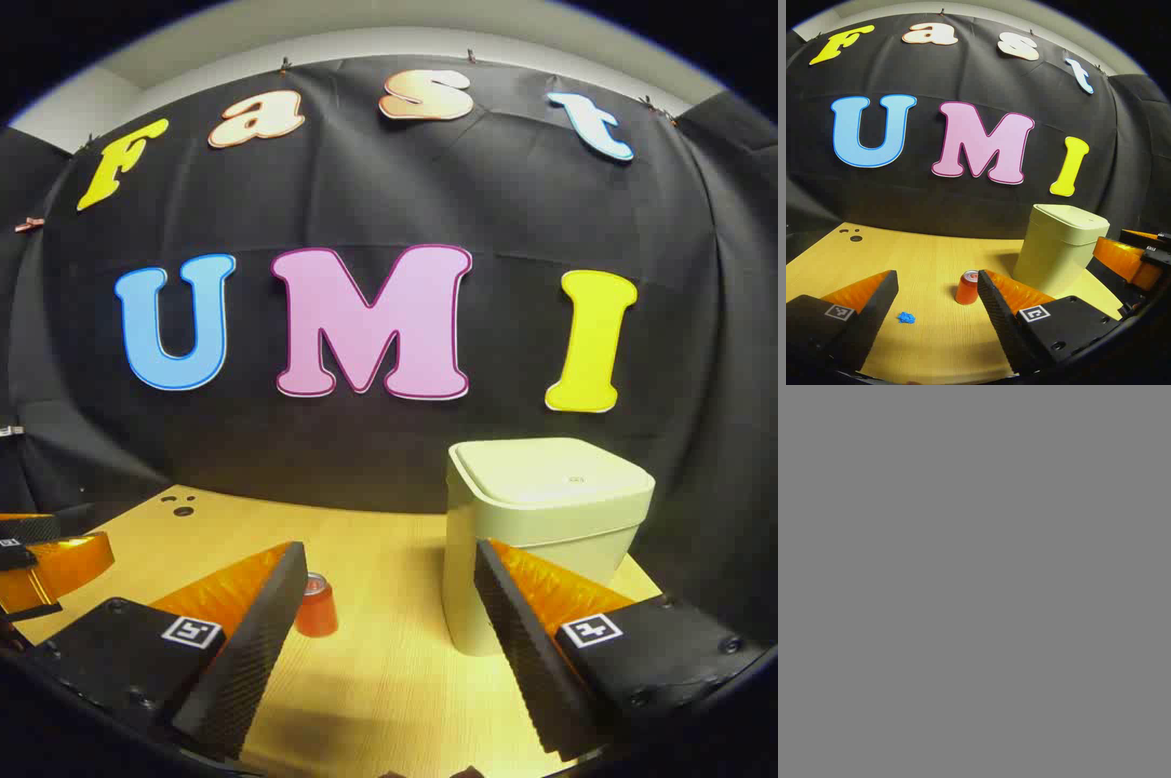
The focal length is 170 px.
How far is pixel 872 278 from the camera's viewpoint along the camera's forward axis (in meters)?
0.10

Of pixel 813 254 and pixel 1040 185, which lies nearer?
pixel 813 254

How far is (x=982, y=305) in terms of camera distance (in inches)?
14.80

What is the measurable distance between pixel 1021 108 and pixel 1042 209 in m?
0.44

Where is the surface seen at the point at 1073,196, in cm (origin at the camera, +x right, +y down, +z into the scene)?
(44.9, 1.3, 71.5)

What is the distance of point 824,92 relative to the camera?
0.37 m

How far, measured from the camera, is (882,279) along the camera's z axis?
4.25 inches

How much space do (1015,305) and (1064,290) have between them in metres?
0.49

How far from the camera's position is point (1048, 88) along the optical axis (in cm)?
55.9

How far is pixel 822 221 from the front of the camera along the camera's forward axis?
1.790 ft

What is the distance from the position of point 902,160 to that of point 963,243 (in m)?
0.47

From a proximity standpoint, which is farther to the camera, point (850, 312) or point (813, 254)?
point (813, 254)

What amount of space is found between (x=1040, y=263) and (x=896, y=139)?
640 millimetres

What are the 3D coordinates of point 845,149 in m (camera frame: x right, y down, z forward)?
(-0.489, -0.196, 0.488)

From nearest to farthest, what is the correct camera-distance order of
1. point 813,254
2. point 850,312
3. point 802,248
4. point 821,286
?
1. point 850,312
2. point 821,286
3. point 813,254
4. point 802,248

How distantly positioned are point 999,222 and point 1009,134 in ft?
1.36

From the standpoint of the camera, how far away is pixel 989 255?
2.152ft

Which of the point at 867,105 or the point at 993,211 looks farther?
the point at 993,211

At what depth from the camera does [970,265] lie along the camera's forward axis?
0.56 meters

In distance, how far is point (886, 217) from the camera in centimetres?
64.7

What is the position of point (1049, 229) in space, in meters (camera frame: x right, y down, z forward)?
(0.178, 0.098, 0.388)

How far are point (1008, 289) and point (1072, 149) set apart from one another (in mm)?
717

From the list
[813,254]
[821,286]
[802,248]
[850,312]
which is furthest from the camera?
[802,248]
